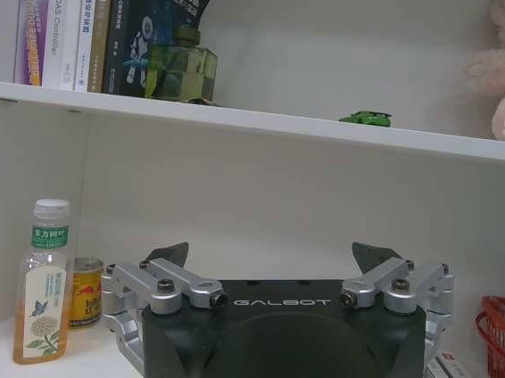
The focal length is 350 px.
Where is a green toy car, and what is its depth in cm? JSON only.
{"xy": [365, 116], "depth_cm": 42.3}
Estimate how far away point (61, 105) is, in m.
0.42
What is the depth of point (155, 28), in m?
0.51
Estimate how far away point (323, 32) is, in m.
0.59
